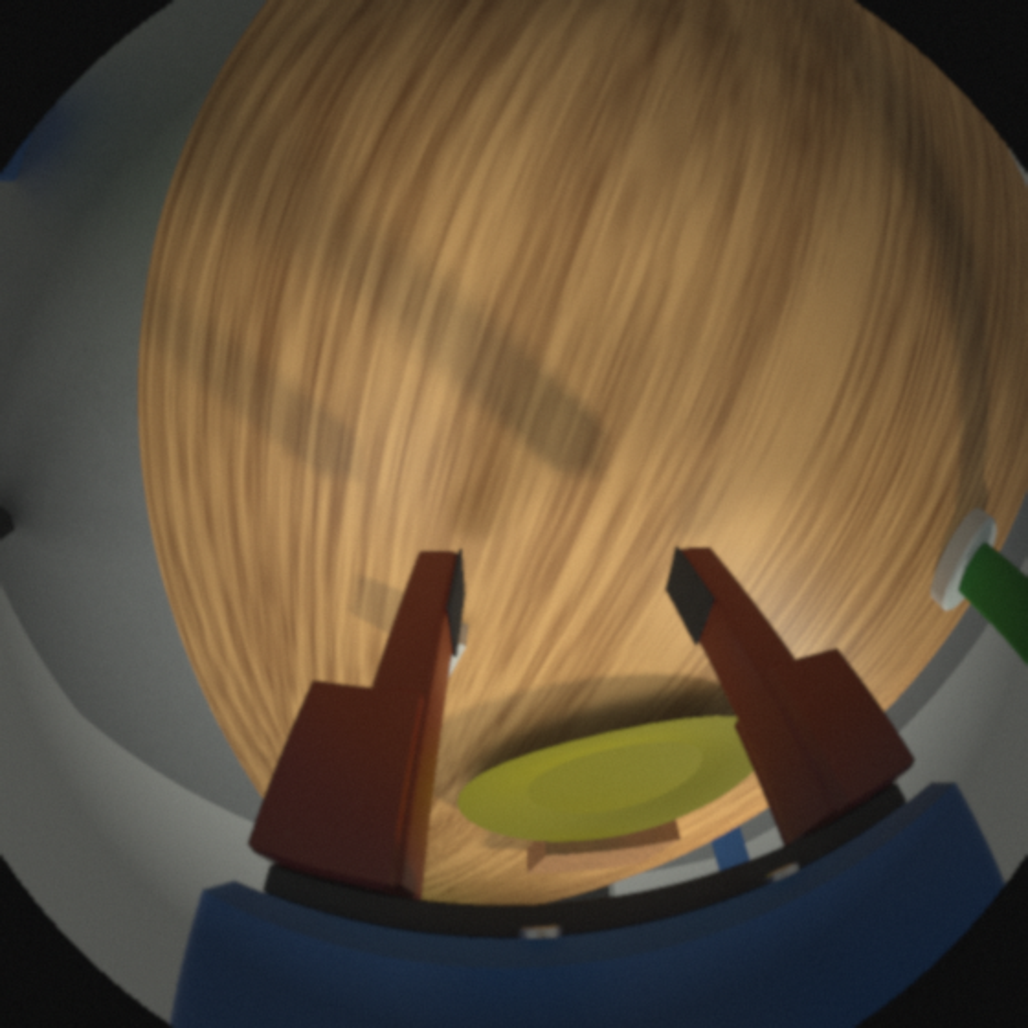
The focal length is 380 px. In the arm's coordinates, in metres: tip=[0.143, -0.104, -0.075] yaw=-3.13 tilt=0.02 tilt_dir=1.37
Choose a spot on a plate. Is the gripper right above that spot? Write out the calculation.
Plate: pixel (610, 782)
Where the gripper would land: (562, 535)
Gap right in the image ≈ 0.057 m
Gap up in the image ≈ -0.227 m
Image right, in the arm's axes = (cos(yaw), sin(yaw)) = (cos(-3.13), sin(-3.13)) = (-1.000, -0.012)
Image up, in the arm's axes = (-sin(yaw), cos(yaw)) = (0.012, -1.000)
Move = gap right × image right + gap up × image up = 0.057 × (-1.000, -0.012) + (-0.227) × (0.012, -1.000) = (-0.060, 0.226) m
New position = tip + move = (0.143, -0.104) + (-0.060, 0.226) = (0.083, 0.122) m
Distance to move = √((-0.060)² + 0.226²) = 0.234 m
Lined up (within 0.02 m)? 0.234 ≥ 0.02, so no
